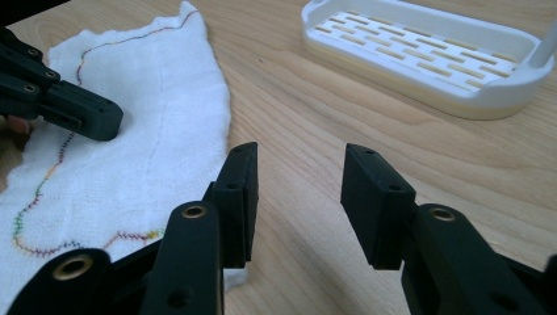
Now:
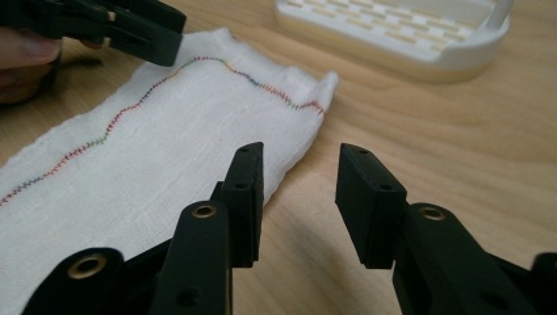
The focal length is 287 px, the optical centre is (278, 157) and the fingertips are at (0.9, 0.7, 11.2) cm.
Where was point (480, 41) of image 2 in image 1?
[522, 80]
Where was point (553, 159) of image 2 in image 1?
out of view
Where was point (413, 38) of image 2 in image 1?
[447, 71]
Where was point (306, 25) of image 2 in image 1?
[334, 52]
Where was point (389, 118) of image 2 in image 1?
[421, 156]
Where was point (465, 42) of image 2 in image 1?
[506, 80]
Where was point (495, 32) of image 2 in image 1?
[539, 70]
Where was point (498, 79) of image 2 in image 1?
[538, 118]
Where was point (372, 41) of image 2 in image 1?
[403, 72]
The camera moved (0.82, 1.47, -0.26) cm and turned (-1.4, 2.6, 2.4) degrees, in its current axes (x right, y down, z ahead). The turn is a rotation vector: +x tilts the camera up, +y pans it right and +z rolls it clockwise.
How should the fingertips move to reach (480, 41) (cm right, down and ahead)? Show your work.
Same point in image 1: (522, 80)
Lens distortion: small
Without the rotation = (522, 80) rotated by (1.4, -2.6, -2.4) degrees = (499, 66)
Parallax in y = 66 - 41 = 25 px
Pixels from centre = 66 - 157 = -91 px
Depth = (focal length · move down - pixels from centre · move ahead) / parallax = (287 · 1.47 - (-91) · (-0.26)) / 25 = (421.89 - 23.66) / 25 = 398.23 / 25 = 15.9 cm
Right of the camera = (x - centre x) · depth / focal length = (480 - 278) · 15.9 / 287 = 11.2 cm
Down from the camera = (y - centre y) · depth / focal length = (41 - 157) · 15.9 / 287 = -6.4 cm
Offset = (right, down, depth) - fingertips = (11.2, -6.4, 15.9) - (0.9, 0.7, 11.2) = (10.3, -7.1, 4.7) cm
If I closed now, would that point be between the fingertips? no
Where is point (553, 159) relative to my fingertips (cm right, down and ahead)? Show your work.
Same point in image 1: out of view, so can't triangulate
Depth ≈ 13.5 cm
Right of the camera ≈ 13.1 cm
Down from the camera ≈ 0.1 cm
Offset = (right, down, depth) - fingertips = (13.1, 0.1, 13.5) - (0.9, 0.7, 11.2) = (12.2, -0.6, 2.3) cm
If I closed now, would that point be between the fingertips? no
